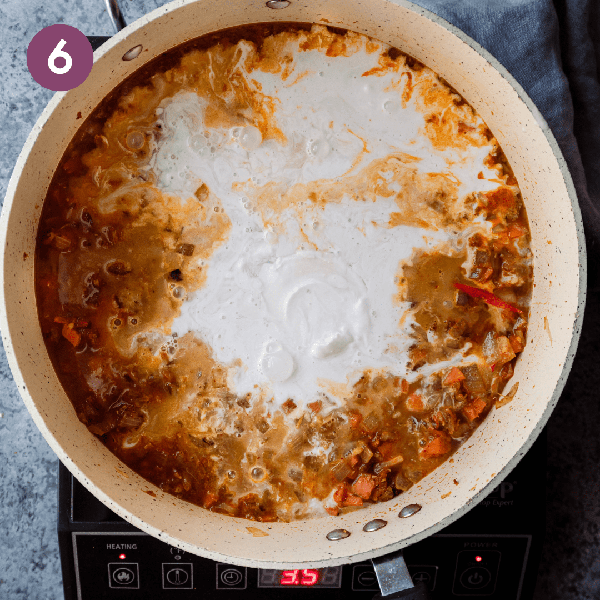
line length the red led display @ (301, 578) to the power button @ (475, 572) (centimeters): 10
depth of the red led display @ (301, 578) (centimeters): 44
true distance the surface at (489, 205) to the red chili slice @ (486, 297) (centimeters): 5
